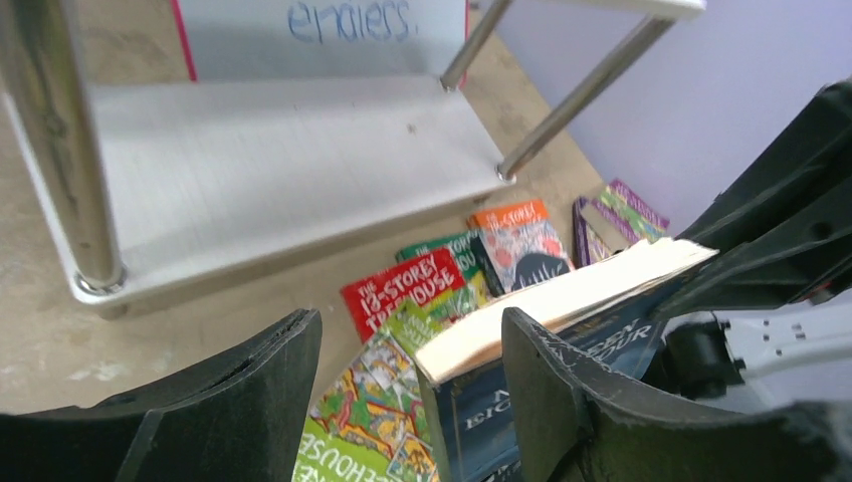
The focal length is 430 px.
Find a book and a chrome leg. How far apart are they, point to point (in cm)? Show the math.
Book: at (424, 280), depth ≈ 47.8 cm
Chrome leg: at (39, 47), depth ≈ 14.8 cm
Offset in the image plane ≈ 16.7 cm
Depth offset = 47.8 − 14.8 = 33.0 cm
Total distance = √(offset in the image plane² + depth offset²) = √(16.7² + 33.0²) = 37.0 cm
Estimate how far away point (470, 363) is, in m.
0.172
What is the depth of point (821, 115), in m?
0.190
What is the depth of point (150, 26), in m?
0.510
